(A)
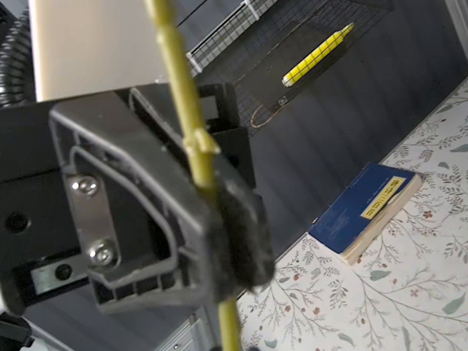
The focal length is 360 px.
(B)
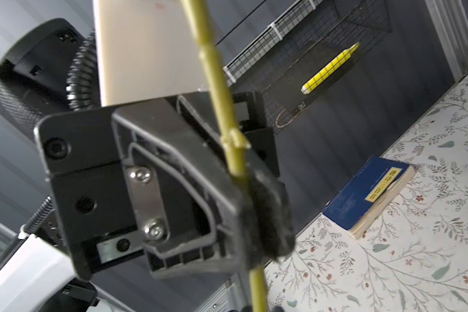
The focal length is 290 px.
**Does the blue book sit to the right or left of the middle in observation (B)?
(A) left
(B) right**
B

